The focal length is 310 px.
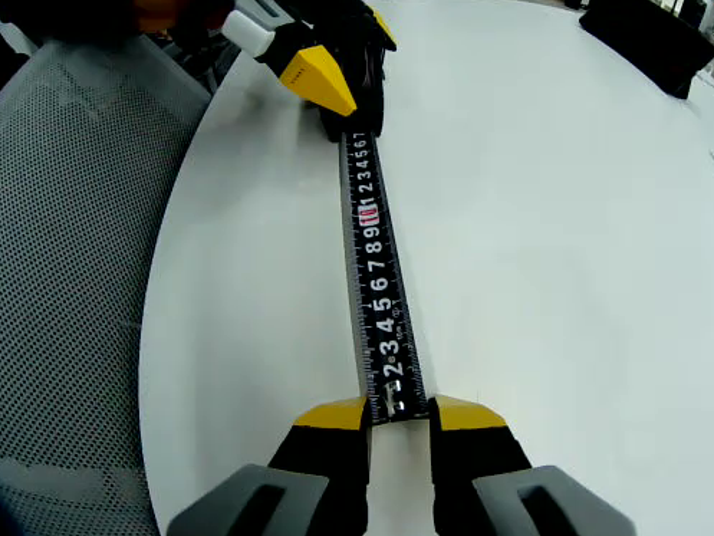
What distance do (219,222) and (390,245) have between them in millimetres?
117

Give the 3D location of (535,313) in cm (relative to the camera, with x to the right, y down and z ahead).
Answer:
(8.7, 2.4, 13.1)

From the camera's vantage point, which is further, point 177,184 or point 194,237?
point 177,184

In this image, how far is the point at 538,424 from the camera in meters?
0.108

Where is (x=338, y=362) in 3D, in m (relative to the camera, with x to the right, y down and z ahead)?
(-0.009, 0.044, 0.138)

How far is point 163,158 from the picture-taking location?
23.6cm

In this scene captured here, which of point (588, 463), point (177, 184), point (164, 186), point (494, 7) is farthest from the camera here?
point (494, 7)

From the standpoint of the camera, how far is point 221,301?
162 mm

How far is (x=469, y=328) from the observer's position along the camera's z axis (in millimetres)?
134

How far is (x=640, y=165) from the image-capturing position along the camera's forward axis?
0.157 m

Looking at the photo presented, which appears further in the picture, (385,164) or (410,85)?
(410,85)

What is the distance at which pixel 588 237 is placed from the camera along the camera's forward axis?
5.57 inches

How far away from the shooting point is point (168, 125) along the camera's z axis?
24.3 cm

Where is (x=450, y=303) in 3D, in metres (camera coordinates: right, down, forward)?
(0.044, 0.018, 0.141)

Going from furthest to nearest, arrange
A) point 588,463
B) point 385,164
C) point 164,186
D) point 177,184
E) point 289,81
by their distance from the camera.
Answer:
point 164,186 > point 177,184 > point 385,164 > point 289,81 > point 588,463

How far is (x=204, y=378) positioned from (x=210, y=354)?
0.56 inches

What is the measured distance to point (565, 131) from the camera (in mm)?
180

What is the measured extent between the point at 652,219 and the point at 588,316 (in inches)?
4.22

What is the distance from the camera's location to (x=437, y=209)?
0.165m

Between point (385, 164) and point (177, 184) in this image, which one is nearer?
point (385, 164)

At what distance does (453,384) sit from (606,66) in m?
0.431

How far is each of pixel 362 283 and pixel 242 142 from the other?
6.60 inches
